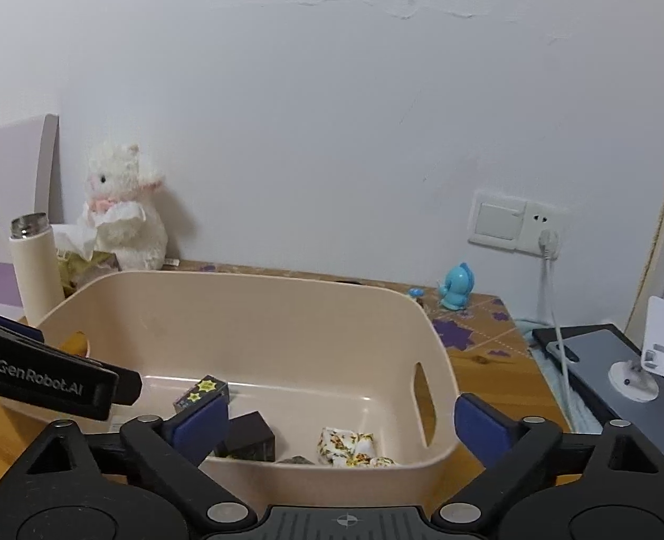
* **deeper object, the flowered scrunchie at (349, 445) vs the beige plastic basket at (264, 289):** beige plastic basket
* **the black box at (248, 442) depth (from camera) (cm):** 27.4
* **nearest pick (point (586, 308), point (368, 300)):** point (368, 300)
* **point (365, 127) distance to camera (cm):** 58.9
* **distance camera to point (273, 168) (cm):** 62.8
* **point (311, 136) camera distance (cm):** 60.3
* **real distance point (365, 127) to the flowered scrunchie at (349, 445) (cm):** 46.8
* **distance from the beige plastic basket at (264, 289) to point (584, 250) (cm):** 58.6
